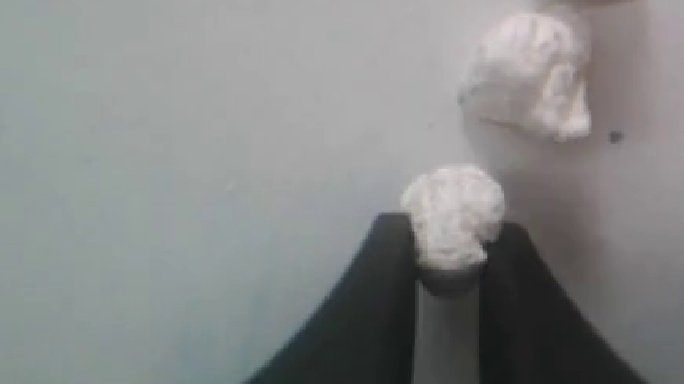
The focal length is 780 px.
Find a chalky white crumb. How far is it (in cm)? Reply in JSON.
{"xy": [455, 204], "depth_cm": 11.1}
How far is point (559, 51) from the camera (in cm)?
11.2
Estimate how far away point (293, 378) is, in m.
0.076
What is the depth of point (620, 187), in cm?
12.7
